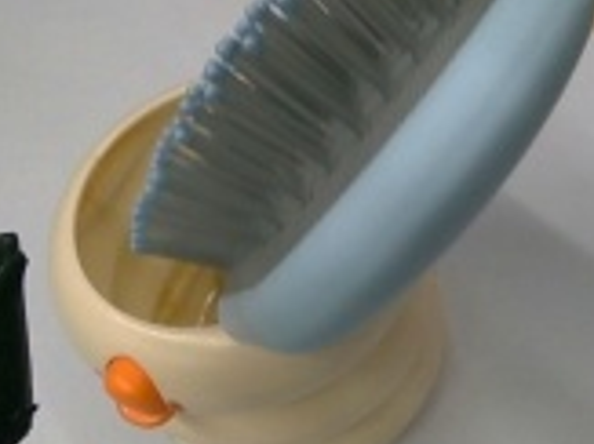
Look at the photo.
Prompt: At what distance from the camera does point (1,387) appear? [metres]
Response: 0.079 metres

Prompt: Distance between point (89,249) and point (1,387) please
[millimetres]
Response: 137 millimetres

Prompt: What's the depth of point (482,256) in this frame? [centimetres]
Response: 28.9 centimetres

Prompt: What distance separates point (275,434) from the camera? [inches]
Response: 8.5 inches

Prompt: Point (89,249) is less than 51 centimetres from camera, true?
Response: Yes

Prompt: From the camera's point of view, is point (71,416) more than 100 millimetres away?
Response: Yes

